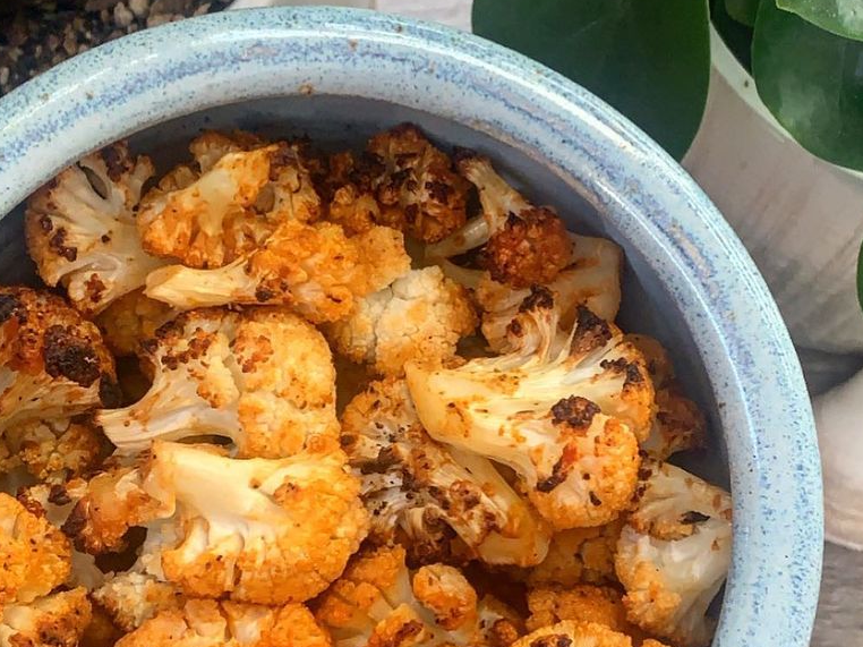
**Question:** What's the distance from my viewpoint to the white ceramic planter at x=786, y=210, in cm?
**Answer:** Depth: 43.7 centimeters.

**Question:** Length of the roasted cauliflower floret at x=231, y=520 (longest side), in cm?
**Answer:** I'd guess 5.3 centimeters.

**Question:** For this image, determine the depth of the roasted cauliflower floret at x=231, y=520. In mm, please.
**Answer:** Estimated at 371 millimeters.

